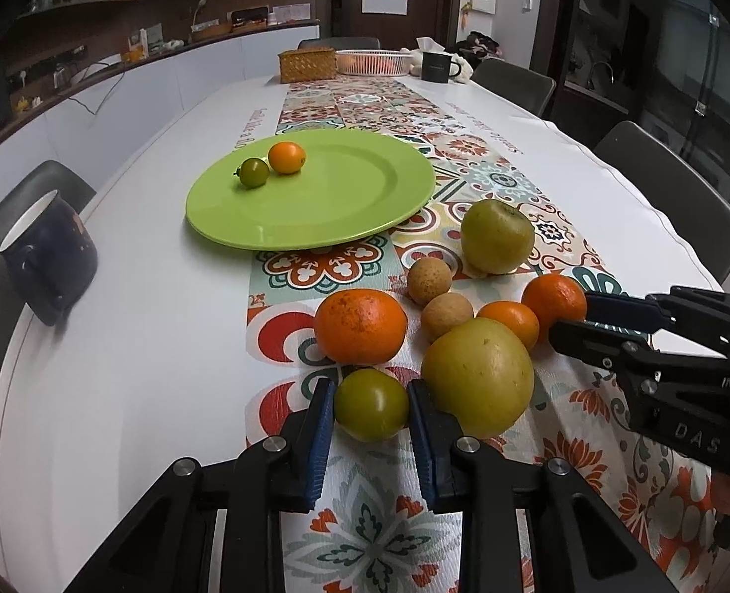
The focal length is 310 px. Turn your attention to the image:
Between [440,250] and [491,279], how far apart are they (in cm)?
4.2

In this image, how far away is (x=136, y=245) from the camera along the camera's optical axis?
0.220 m

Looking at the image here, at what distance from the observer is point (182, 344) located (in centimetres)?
15.7

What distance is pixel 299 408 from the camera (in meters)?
0.136

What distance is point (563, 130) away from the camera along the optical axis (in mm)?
1571

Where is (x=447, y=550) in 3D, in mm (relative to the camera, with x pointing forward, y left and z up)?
(92, -34, -106)

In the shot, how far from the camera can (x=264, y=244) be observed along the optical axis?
0.181m

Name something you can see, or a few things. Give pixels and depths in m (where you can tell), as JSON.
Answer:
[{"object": "small orange citrus", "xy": [286, 156], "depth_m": 0.255}, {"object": "large orange", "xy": [360, 325], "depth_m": 0.124}, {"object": "small mandarin", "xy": [509, 320]}, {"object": "big yellow-green fruit", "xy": [477, 375], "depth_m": 0.101}, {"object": "dark blue mug", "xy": [51, 261]}, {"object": "green plate", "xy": [344, 206], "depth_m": 0.235}]

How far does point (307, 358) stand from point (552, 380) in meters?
0.136

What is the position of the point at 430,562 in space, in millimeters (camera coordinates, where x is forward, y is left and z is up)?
(89, -27, -110)

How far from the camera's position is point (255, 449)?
72 millimetres

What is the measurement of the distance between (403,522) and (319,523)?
1.39 inches

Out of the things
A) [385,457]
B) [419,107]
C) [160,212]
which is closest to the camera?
[385,457]

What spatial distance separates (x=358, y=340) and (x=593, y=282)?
201 mm

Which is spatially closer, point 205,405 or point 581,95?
point 205,405

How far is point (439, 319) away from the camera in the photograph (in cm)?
14.4

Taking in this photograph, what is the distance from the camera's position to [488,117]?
1.591 feet

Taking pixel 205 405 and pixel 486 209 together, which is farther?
pixel 486 209
